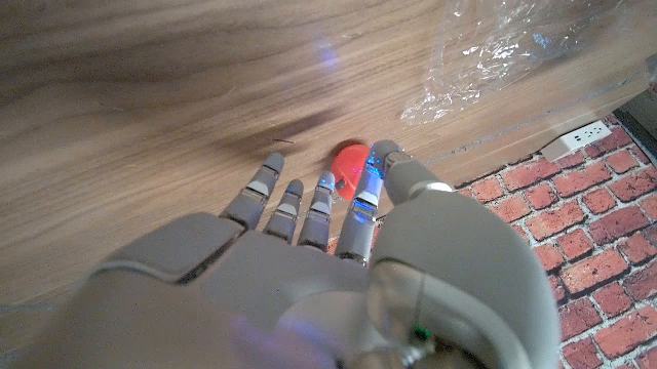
deeper object, the spot at pixel (x=292, y=52) vs the spot at pixel (x=130, y=168): The spot at pixel (x=130, y=168)
extra depth of the spot at pixel (x=474, y=185) over the spot at pixel (x=85, y=181): 51 cm
lens-to-spot at pixel (x=592, y=160) distance: 70 cm
camera-to-spot at pixel (x=63, y=251) distance: 22 cm
viewer distance to the spot at pixel (x=139, y=103): 13 cm
